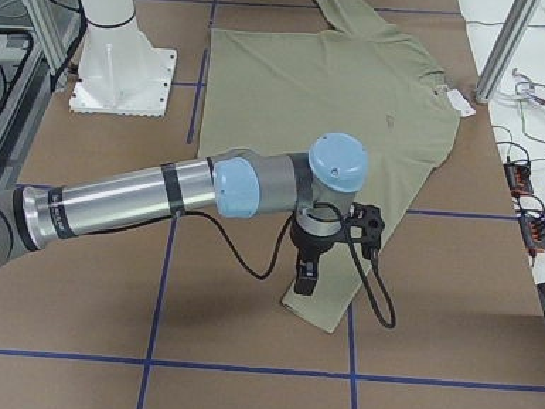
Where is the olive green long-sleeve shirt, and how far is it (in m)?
(365, 77), 1.500 m
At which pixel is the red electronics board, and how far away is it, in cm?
(517, 174), 137.6 cm
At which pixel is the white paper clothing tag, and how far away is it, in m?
(457, 99), 1.436 m
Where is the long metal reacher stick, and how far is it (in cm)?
(525, 87), 162.5 cm
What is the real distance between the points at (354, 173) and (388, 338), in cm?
52.7
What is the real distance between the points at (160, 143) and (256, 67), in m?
0.389
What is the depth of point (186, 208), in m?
0.778
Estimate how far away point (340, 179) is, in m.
0.642
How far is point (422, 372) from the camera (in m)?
1.008
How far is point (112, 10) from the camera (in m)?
1.238
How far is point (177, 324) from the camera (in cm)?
106.3
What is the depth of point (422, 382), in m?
0.998
